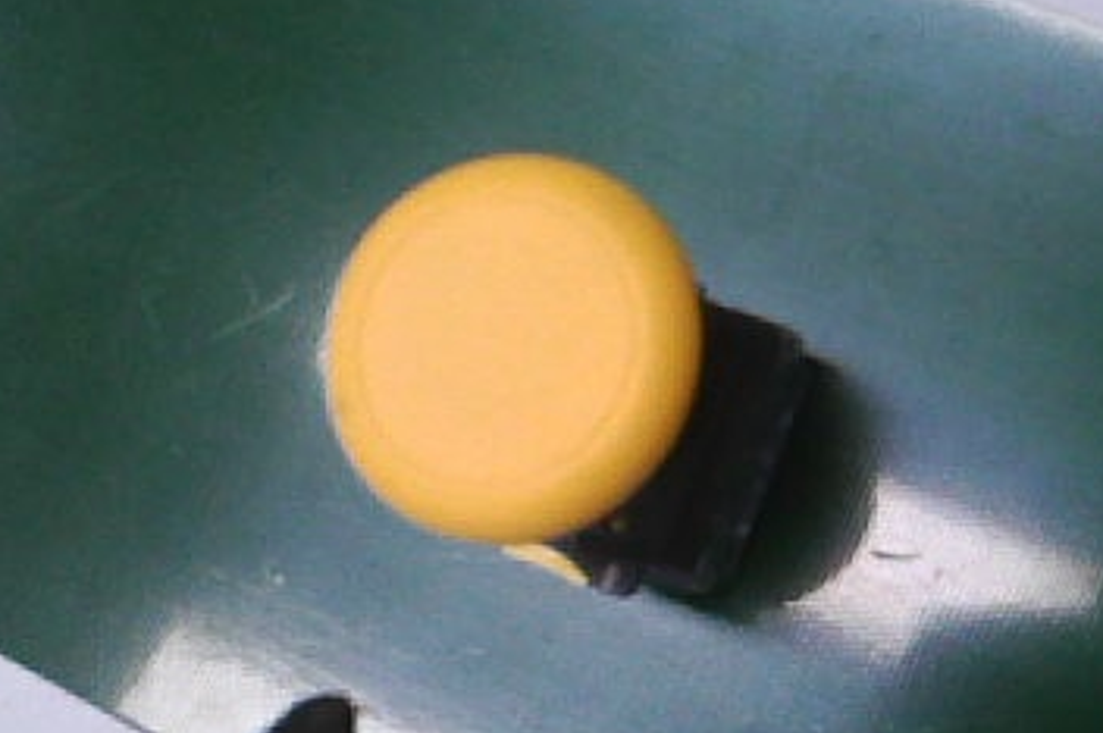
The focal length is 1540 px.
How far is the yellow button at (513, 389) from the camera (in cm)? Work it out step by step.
Physical span ≈ 3.9 cm
Endpoints: (513, 155), (513, 543)
Span in pixels = 543 - 155 = 388 px
Depth = focal length * physical span / span in pixels = 1540 * 3.9 / 388 = 15.5 cm
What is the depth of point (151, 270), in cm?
24.2
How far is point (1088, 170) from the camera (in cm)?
21.6
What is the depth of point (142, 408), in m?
0.238
